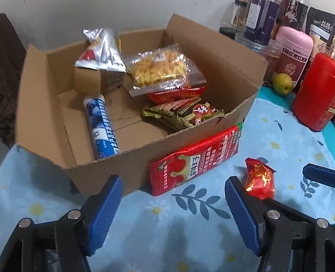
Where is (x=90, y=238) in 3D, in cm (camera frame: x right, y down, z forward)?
(-3.3, 4.4, 6.4)

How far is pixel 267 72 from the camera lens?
36.9 centimetres

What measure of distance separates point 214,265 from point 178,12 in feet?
1.928

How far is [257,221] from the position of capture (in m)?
0.068

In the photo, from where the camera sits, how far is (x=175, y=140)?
0.491ft

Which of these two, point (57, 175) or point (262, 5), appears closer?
point (57, 175)

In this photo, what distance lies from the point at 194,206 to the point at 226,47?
8.48 inches

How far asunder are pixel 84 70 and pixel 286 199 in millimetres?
315

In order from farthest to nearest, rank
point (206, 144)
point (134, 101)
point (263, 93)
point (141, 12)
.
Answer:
point (141, 12), point (263, 93), point (134, 101), point (206, 144)

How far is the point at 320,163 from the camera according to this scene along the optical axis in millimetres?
232

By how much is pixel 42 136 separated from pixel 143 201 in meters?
0.122

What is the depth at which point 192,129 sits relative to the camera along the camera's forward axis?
15.2 cm

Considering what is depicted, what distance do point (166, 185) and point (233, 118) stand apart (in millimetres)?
101

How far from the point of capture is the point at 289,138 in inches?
10.72

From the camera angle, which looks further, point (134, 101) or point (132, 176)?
point (134, 101)

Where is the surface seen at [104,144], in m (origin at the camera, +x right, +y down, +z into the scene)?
(-0.069, 0.010, 0.194)

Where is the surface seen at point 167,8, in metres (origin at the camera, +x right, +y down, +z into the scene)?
(-0.002, -0.383, 0.455)

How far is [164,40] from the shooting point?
0.330 m

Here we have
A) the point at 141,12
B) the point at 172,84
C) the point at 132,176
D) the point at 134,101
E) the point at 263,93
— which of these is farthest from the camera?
the point at 141,12

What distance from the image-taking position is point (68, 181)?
187 mm

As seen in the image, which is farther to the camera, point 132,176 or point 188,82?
point 188,82

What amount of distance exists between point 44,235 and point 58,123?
0.438 ft

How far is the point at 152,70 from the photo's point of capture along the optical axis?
22.9 cm
